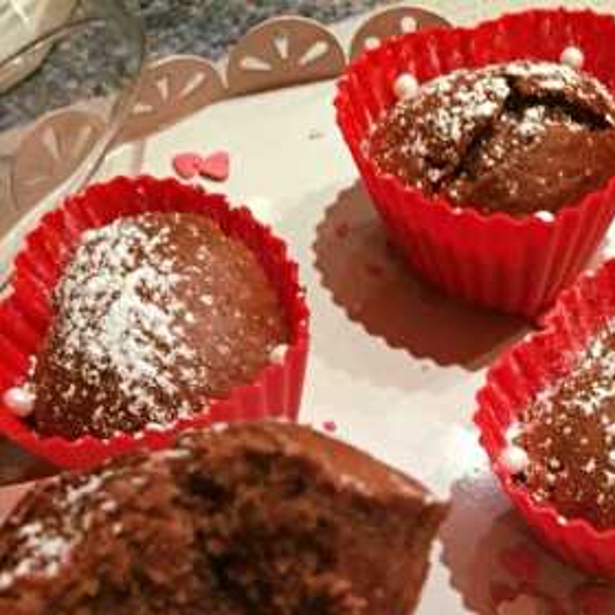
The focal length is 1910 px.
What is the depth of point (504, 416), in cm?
38.5
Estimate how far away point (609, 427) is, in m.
0.365
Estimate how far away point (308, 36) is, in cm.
45.9
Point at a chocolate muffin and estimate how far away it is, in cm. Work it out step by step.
Position in the image: (152, 326)
Opposite edges: (34, 409), (255, 258)
Span in pixels = sqrt((255 - 34)^2 + (409 - 258)^2) = 268 px
True span ≈ 5.3 cm
Depth = focal length * true span / span in pixels = 1910 * 5.3 / 268 = 37.8 cm
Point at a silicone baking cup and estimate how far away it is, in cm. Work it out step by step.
Position in the image: (501, 238)
Opposite edges: (438, 284), (574, 12)
Span in pixels = sqrt((574 - 438)^2 + (284 - 12)^2) = 304 px
True span ≈ 6.6 cm
Depth = focal length * true span / span in pixels = 1910 * 6.6 / 304 = 41.5 cm
